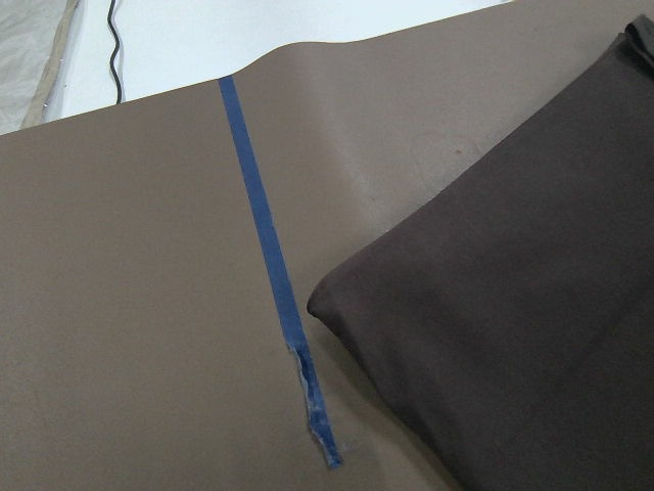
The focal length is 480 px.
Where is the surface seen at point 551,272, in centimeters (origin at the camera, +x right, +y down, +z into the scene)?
(11.1, 1.2, 23.5)

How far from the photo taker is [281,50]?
329 mm

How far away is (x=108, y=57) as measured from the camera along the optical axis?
0.509 m

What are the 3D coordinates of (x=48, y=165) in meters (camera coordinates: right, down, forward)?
(-0.178, -0.053, 0.303)

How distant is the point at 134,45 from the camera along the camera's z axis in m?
0.517

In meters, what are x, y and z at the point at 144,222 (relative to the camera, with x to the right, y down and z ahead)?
(-0.106, -0.015, 0.275)

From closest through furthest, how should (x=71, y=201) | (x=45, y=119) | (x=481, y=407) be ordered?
(x=481, y=407) → (x=71, y=201) → (x=45, y=119)

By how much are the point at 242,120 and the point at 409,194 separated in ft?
0.395

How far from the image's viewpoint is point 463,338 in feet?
0.729

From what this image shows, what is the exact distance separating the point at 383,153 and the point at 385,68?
0.075 meters

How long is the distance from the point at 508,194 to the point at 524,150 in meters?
0.036

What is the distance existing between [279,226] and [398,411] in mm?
117

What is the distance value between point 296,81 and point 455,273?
171mm

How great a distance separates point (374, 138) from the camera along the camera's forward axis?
0.958 feet

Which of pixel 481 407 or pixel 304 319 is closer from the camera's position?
pixel 481 407

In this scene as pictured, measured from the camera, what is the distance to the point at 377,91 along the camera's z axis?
0.312 metres

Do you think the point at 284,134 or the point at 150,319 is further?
the point at 284,134

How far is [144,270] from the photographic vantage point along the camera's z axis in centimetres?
25.9

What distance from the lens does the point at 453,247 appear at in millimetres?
241

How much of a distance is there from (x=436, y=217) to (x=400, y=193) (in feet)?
0.094

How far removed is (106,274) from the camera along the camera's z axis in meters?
0.260

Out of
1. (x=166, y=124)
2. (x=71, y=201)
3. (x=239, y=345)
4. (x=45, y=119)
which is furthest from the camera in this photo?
(x=45, y=119)

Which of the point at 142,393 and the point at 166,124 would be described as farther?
the point at 166,124
